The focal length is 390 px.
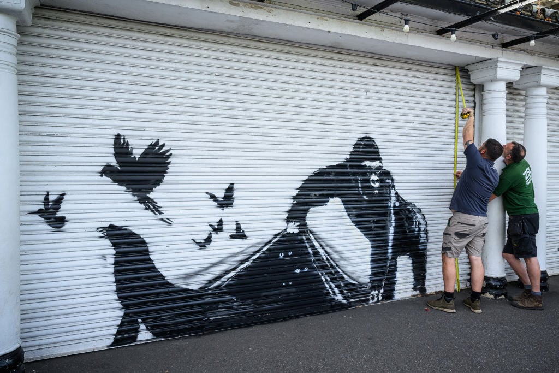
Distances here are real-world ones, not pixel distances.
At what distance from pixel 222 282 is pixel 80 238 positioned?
59.5 inches

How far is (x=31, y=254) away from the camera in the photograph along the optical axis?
140 inches

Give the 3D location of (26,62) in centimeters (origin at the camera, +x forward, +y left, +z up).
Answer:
(350, 228, 112)

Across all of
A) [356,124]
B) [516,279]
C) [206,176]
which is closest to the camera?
[206,176]

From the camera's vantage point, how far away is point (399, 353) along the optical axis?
12.5 feet

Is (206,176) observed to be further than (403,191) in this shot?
No

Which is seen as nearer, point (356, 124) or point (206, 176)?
point (206, 176)

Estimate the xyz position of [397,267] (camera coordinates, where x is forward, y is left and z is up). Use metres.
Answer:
(5.29, -1.61, -1.10)

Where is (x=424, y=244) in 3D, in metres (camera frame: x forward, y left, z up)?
(5.47, -2.05, -0.83)

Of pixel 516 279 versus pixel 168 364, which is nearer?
pixel 168 364

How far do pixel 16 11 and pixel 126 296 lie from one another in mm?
2653

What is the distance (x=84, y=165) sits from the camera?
12.2 feet

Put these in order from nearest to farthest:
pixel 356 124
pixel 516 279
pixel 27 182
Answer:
pixel 27 182 < pixel 356 124 < pixel 516 279

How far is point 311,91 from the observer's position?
4691 mm

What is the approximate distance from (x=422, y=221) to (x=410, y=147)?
105 cm

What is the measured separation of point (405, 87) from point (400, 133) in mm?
627

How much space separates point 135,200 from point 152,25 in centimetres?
178

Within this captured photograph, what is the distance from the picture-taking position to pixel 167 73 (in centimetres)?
400

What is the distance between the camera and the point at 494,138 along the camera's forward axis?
5.41m

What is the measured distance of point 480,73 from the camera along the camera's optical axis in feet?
17.9

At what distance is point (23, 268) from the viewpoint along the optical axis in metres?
3.52

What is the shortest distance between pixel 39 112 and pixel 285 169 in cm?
255

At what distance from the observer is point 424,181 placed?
545 cm
